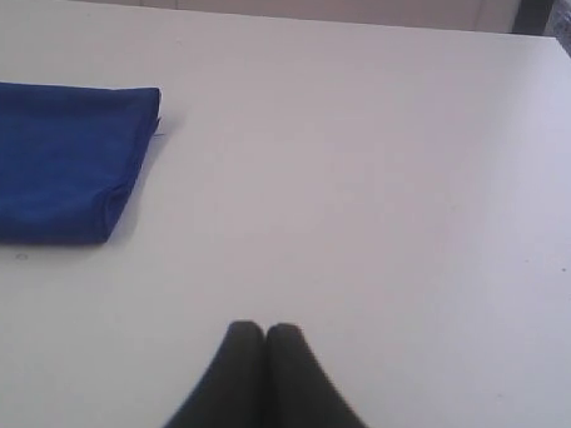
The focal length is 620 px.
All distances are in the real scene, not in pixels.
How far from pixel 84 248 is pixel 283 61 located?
0.313 m

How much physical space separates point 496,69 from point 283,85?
0.715ft

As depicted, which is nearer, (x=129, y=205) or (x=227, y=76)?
(x=129, y=205)

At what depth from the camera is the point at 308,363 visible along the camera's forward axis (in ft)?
0.330

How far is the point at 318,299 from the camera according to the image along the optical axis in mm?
351

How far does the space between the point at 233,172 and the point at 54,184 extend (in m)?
0.124

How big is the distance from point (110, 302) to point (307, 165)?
0.186 m

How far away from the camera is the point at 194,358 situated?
31.2 centimetres

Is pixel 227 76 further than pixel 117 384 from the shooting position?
Yes

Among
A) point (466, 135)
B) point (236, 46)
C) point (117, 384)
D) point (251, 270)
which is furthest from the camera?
point (236, 46)

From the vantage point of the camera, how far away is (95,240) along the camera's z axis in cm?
37.2

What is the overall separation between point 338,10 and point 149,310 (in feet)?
2.442

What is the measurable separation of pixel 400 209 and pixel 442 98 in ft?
0.599

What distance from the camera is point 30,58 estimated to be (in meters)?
0.575

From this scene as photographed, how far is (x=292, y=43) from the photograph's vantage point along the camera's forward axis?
64.5 cm

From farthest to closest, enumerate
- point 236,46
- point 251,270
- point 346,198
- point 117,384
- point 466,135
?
point 236,46, point 466,135, point 346,198, point 251,270, point 117,384

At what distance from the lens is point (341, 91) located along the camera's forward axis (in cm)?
56.1

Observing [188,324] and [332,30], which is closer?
[188,324]

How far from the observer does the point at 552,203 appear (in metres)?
0.443

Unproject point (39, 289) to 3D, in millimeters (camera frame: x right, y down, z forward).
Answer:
(-138, 42, 342)

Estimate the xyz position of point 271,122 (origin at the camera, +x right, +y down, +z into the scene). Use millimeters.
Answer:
(-12, -76, 509)

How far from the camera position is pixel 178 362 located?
310 mm

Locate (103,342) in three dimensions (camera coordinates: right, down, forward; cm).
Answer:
(-9.4, 6.6, 31.6)
